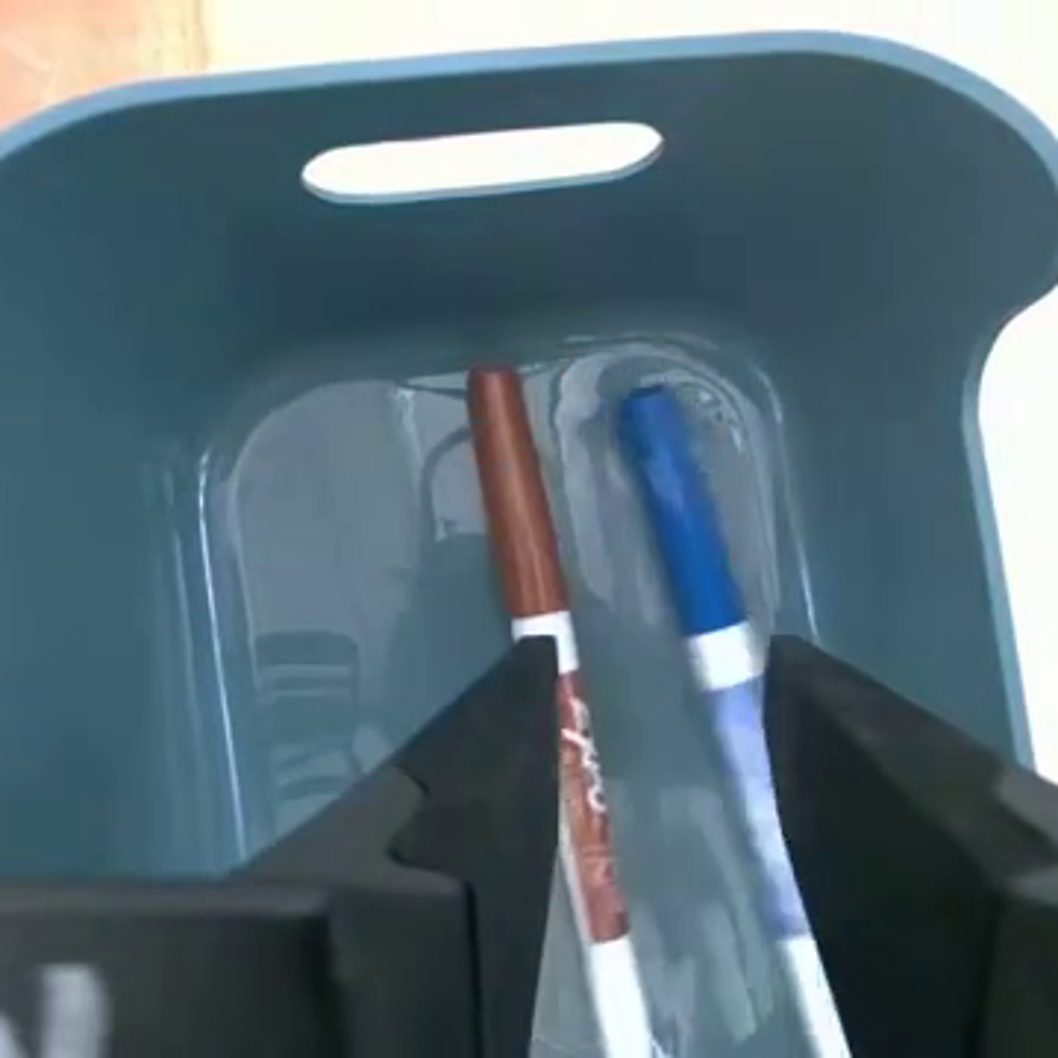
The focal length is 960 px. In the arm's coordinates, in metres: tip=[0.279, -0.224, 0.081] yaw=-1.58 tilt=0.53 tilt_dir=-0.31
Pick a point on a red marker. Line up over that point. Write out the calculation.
Red marker: at (521, 530)
Going straight down, the gripper lands at: (548, 675)
Offset right in the picture ≈ -0.006 m
Offset up in the picture ≈ 0.025 m
Picture right, in the arm's axes = (cos(yaw), sin(yaw)) = (cos(-1.58), sin(-1.58)) = (-0.009, -1.000)
Picture up, in the arm's axes = (-sin(yaw), cos(yaw)) = (1.000, -0.009)
Move = offset right × picture right + offset up × picture up = -0.006 × (-0.009, -1.000) + 0.025 × (1.000, -0.009) = (0.025, 0.006) m
Target = tip + move = (0.279, -0.224) + (0.025, 0.006) = (0.304, -0.218) m
Distance to move = √(0.025² + 0.006²) = 0.026 m
Lined up to begin with (within 0.02 m)? 0.026 ≥ 0.02, so no
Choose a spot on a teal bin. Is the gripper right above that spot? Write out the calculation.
Teal bin: at (471, 86)
Going straight down, the gripper lands at: (548, 675)
Offset right in the picture ≈ -0.022 m
Offset up in the picture ≈ 0.064 m
Picture right, in the arm's axes = (cos(yaw), sin(yaw)) = (cos(-1.58), sin(-1.58)) = (-0.009, -1.000)
Picture up, in the arm's axes = (-sin(yaw), cos(yaw)) = (1.000, -0.009)
Move = offset right × picture right + offset up × picture up = -0.022 × (-0.009, -1.000) + 0.064 × (1.000, -0.009) = (0.064, 0.021) m
Target = tip + move = (0.279, -0.224) + (0.064, 0.021) = (0.343, -0.203) m
Distance to move = √(0.064² + 0.021²) = 0.067 m
Lined up (within 0.02 m)? 0.067 ≥ 0.02, so no
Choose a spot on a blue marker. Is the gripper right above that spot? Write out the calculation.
Blue marker: at (668, 530)
Going straight down, the gripper lands at: (548, 675)
Offset right in the picture ≈ 0.020 m
Offset up in the picture ≈ 0.025 m
Picture right, in the arm's axes = (cos(yaw), sin(yaw)) = (cos(-1.58), sin(-1.58)) = (-0.009, -1.000)
Picture up, in the arm's axes = (-sin(yaw), cos(yaw)) = (1.000, -0.009)
Move = offset right × picture right + offset up × picture up = 0.020 × (-0.009, -1.000) + 0.025 × (1.000, -0.009) = (0.025, -0.020) m
Target = tip + move = (0.279, -0.224) + (0.025, -0.020) = (0.304, -0.244) m
Distance to move = √(0.025² + (-0.020)²) = 0.032 m
Lined up (within 0.02 m)? 0.032 ≥ 0.02, so no
